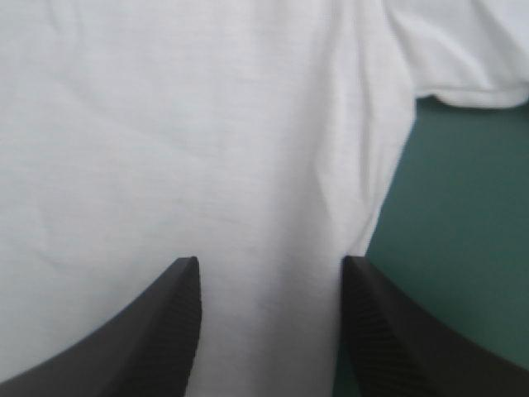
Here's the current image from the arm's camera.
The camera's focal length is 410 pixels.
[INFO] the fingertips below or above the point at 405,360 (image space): above
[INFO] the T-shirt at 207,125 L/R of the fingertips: left
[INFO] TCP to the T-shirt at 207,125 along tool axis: 2.8 cm
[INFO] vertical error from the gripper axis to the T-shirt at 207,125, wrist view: 4.3 cm up
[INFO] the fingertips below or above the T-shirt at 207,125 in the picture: below
